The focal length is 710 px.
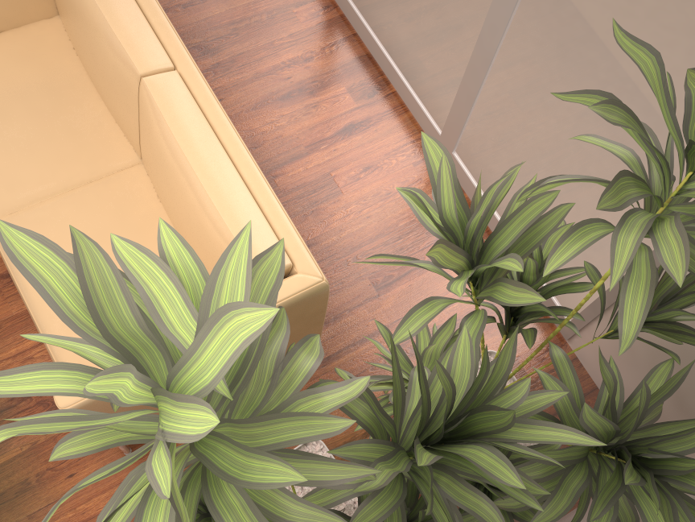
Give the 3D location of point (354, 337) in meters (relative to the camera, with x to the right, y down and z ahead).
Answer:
(0.03, 0.32, 2.97)

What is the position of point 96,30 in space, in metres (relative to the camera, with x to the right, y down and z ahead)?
(-0.84, -0.77, 2.52)

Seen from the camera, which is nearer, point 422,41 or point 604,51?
point 604,51

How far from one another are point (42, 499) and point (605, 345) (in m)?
2.25

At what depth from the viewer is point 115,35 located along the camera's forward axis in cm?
244

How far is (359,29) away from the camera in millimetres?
3570

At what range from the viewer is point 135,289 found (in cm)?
111

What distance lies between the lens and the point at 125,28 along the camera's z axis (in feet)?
8.08

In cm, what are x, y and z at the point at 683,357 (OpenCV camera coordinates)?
(117, 33, 242)

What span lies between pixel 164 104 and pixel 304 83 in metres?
1.23

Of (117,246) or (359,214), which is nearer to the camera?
(117,246)

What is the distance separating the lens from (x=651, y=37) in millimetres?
2018

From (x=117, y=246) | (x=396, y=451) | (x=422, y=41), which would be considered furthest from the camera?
(x=422, y=41)

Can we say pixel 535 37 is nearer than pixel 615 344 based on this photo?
Yes

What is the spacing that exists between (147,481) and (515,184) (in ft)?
7.09

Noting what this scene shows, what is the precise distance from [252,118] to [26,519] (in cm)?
193

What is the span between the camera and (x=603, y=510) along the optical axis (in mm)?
1434

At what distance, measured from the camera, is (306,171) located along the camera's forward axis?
3.28m

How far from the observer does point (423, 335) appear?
233cm

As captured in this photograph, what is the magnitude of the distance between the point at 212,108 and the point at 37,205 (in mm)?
774

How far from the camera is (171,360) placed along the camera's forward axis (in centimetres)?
111

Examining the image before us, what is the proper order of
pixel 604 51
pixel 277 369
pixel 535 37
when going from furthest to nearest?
pixel 535 37 > pixel 604 51 > pixel 277 369

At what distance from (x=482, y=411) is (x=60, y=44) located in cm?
237
